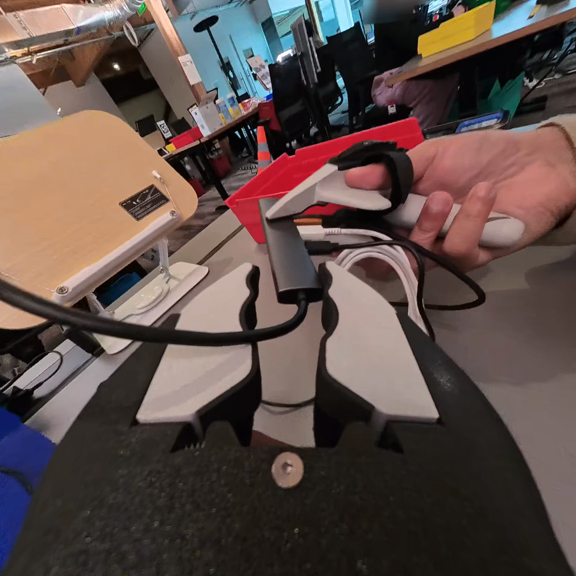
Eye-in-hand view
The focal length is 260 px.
Input: Tell me the distance from the viewpoint to the tilted wooden stand at (x=62, y=209). (Unit: millimetres)
Output: 391 millimeters.
Input: Estimate the distance between the camera and the grey table at (x=523, y=380). (Unit: millimetres)
Output: 189 millimeters.
Input: distance camera the black plug at (x=318, y=246)
(Unit: millimetres)
Output: 171 millimeters.
Input: Which object lies further away from the lens, the orange plug at (x=308, y=222) or the dark grey USB hub at (x=289, y=260)?
Output: The orange plug.
Input: Does point (x=202, y=359) appear deeper in the image than point (x=277, y=77)? Write 1 for yes and 0 for no.
Output: 0
Input: How far away does point (x=554, y=134) sit from the point where this was shot (millimetres)?
Output: 181 millimeters.
Input: distance from camera to point (x=329, y=383) (millimetres)?
Output: 70 millimeters.
